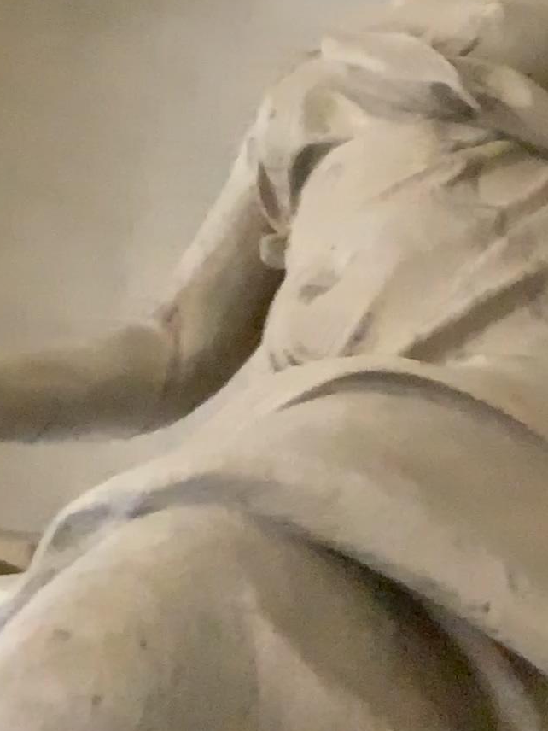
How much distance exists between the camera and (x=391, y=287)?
1749 millimetres

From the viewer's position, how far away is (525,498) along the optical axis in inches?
48.6

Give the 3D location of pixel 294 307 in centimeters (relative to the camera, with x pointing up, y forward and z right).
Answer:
(8, 184, 3)

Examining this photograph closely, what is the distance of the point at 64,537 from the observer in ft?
3.90

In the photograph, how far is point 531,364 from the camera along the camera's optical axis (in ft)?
4.98

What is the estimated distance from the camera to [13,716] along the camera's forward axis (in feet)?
3.23

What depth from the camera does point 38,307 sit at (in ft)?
10.6

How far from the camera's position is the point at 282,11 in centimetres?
350

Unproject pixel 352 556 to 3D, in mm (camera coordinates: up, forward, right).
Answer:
(-148, 1095, 62)

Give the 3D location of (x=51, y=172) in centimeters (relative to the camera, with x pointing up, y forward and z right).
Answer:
(48, 339, -55)

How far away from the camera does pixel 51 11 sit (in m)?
3.63

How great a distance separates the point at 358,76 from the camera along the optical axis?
206 cm
